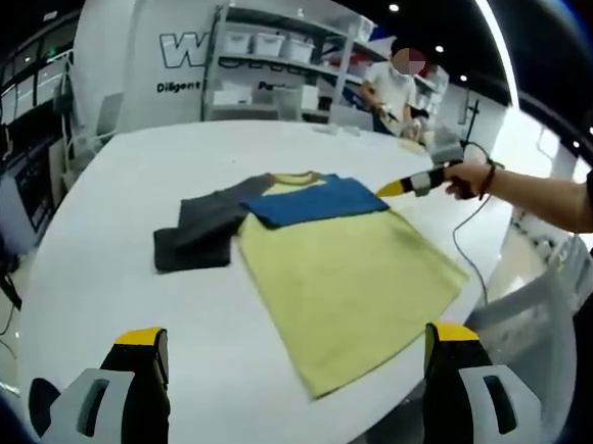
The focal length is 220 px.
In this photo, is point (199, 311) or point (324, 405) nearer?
point (324, 405)

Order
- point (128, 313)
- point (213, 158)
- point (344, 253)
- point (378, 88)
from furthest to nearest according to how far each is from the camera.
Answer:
point (378, 88) → point (213, 158) → point (344, 253) → point (128, 313)

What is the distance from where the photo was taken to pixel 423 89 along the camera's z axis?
3373mm

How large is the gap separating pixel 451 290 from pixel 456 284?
0.093ft

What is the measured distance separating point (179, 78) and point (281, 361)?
2769 millimetres

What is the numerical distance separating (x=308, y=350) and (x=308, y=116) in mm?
2956

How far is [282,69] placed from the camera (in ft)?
7.871

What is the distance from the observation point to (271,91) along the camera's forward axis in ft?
8.265

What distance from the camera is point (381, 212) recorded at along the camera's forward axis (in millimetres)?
449

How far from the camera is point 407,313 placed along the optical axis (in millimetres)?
243

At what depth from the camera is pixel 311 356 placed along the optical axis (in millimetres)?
186

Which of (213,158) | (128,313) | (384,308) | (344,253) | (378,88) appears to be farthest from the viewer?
(378,88)

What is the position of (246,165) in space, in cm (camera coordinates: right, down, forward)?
(-12.6, -14.3, 53.1)

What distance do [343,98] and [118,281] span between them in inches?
145.78

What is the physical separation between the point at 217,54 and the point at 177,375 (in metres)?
2.204

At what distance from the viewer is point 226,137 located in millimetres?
733

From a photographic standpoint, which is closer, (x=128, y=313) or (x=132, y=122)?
(x=128, y=313)

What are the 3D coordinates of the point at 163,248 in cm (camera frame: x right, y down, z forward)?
(-18.4, 3.5, 25.8)

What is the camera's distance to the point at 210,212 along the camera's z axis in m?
0.337

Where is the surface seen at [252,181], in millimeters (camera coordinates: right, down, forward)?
(-95, -88, 454)

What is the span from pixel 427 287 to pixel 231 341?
29.1 centimetres

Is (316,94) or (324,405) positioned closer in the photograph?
(324,405)

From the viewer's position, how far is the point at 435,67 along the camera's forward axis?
3167 mm
